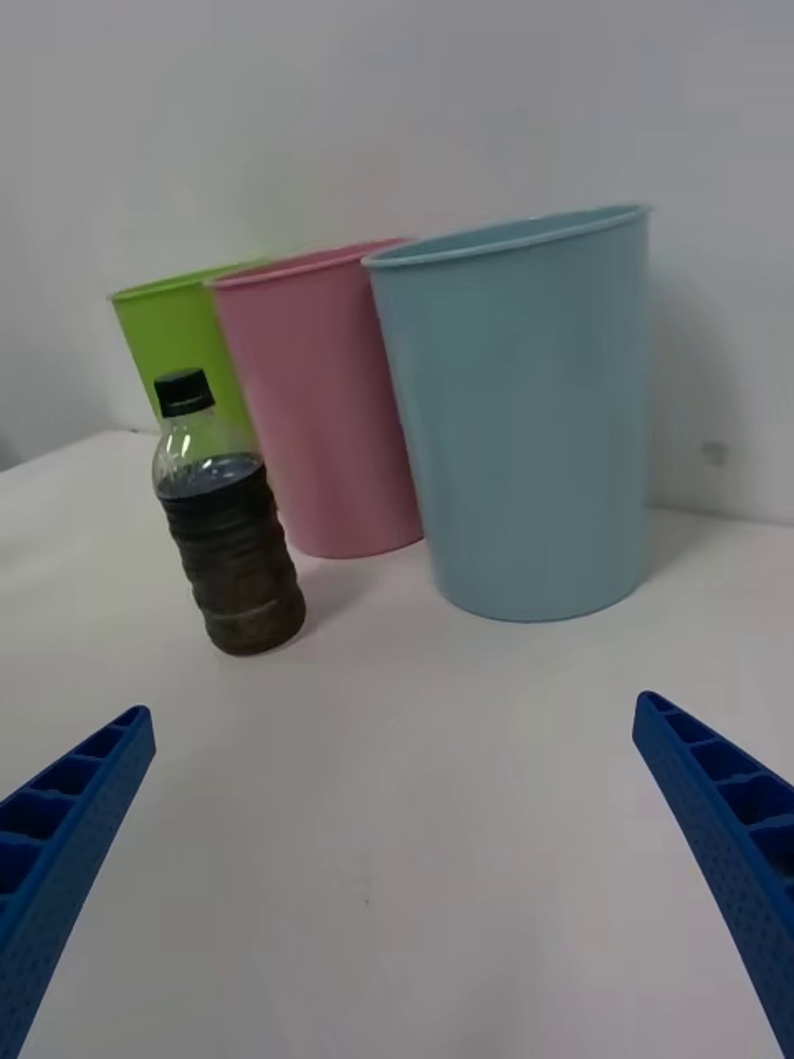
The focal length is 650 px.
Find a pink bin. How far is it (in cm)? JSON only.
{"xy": [310, 358], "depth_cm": 45.0}
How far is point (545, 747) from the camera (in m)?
0.317
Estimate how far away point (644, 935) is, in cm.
23.1
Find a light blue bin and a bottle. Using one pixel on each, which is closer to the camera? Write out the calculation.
Light blue bin: pixel (520, 388), depth ≈ 33.6 cm
Bottle: pixel (215, 493), depth ≈ 37.9 cm
Depths: 33.6 < 37.9
Answer: light blue bin
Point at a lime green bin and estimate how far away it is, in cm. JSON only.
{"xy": [174, 321], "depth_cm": 54.2}
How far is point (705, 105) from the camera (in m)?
0.370
